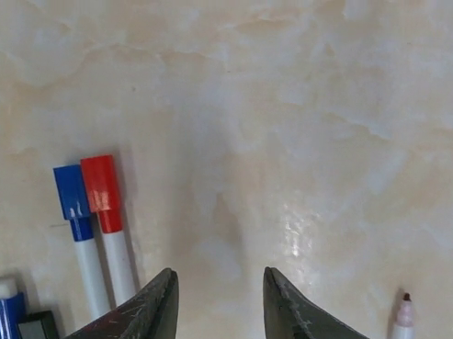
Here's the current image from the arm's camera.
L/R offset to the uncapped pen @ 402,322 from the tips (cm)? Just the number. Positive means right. 9.0
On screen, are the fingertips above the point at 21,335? Yes.
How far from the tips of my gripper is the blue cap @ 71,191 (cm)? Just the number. 7.4
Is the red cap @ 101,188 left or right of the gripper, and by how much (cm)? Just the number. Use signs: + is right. -5.1
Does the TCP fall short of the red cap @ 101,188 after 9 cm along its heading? No.
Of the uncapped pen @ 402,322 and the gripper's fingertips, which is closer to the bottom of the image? The uncapped pen @ 402,322.
